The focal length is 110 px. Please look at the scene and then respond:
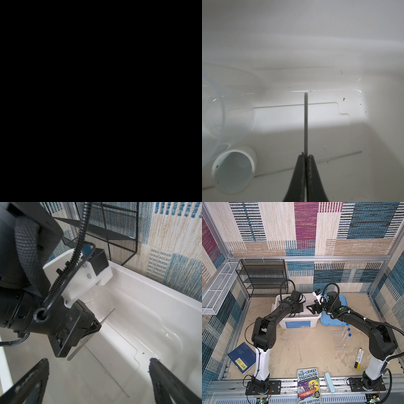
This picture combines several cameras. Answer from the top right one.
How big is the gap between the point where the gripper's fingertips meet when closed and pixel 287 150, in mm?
88

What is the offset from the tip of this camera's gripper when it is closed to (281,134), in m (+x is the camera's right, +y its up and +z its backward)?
(-0.035, 0.000, -0.081)

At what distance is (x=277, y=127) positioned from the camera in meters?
0.176

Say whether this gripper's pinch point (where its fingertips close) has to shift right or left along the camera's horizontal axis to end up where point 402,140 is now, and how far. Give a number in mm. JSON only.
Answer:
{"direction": "right", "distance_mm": 128}

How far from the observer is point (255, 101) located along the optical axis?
17.3 cm

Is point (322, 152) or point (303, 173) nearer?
point (303, 173)

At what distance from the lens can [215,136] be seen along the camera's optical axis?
0.539ft

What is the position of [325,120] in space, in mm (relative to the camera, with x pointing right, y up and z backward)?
(37, -30, -189)

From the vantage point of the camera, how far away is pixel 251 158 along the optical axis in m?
0.145

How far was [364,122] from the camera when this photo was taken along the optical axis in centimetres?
20.0

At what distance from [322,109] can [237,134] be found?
133 mm

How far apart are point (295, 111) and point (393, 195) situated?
0.603 feet

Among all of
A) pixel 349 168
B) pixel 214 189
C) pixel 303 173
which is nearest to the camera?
pixel 303 173

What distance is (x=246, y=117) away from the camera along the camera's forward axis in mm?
170

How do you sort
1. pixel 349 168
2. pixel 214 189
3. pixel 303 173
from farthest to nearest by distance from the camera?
pixel 349 168 → pixel 214 189 → pixel 303 173

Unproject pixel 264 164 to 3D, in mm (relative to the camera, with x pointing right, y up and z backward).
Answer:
(-56, -87, -171)

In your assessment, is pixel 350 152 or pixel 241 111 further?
pixel 350 152

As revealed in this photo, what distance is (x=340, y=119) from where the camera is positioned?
0.194 metres

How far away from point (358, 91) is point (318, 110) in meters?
0.082

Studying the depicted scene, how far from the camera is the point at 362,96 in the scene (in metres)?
0.202

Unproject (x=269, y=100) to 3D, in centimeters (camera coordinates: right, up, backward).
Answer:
(-5.1, 0.0, -17.6)

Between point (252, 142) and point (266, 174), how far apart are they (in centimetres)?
4.8

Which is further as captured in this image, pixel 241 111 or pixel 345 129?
pixel 345 129

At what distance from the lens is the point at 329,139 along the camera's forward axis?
0.620ft

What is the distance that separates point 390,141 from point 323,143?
0.098 m

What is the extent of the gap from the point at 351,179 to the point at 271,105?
0.177 metres

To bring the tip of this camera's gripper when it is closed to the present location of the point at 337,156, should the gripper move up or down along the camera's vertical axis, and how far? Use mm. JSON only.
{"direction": "down", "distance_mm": 38}
